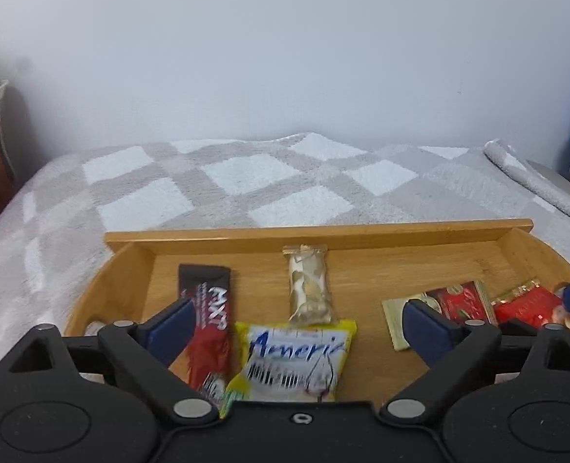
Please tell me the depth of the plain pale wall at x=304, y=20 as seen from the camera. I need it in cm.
Its depth is about 40.4 cm.
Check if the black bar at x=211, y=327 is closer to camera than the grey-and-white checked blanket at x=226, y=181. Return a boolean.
true
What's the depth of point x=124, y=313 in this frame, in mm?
It's 225 mm away.
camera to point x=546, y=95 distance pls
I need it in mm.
Estimated at 460 mm.
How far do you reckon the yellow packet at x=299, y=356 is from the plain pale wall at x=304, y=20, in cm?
About 39.6 cm.
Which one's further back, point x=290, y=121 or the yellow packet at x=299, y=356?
Probably point x=290, y=121.
